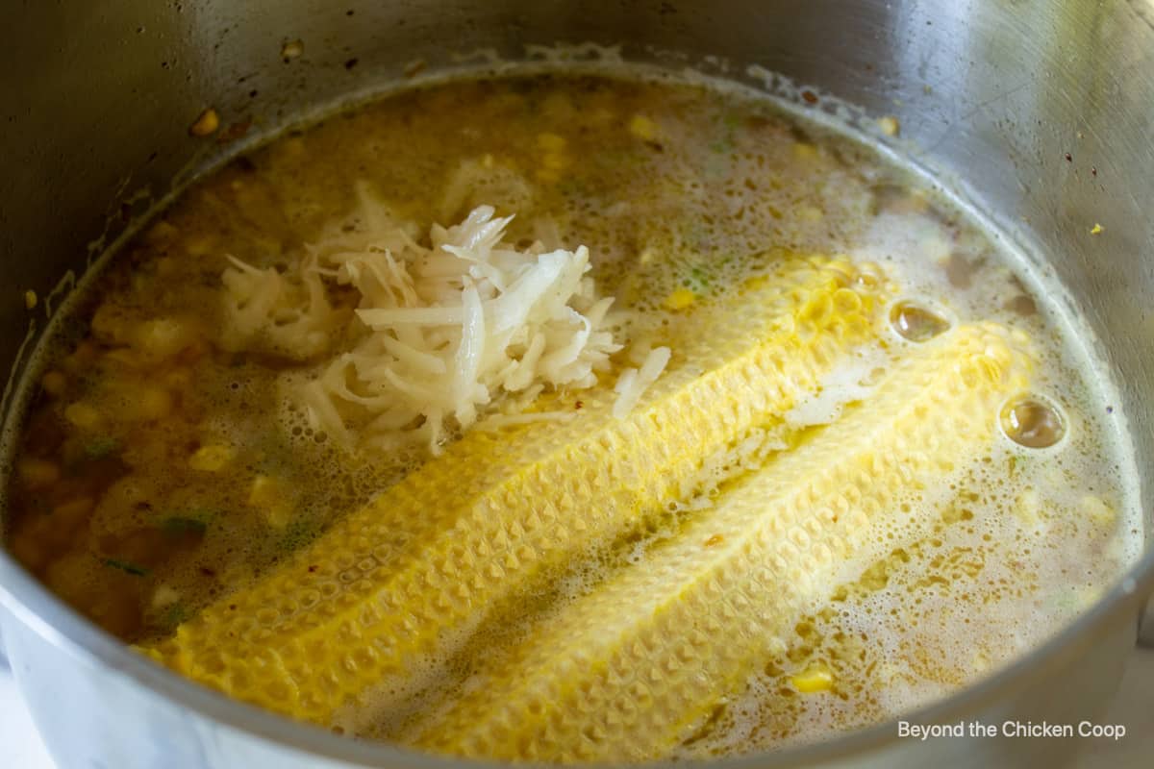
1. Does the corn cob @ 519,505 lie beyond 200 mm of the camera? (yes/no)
yes
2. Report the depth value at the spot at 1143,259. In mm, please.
429 mm
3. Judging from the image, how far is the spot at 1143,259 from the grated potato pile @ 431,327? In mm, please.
163 mm
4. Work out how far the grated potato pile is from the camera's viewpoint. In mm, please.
399 mm
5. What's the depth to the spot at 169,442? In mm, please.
402 mm
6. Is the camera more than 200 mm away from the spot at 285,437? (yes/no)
yes
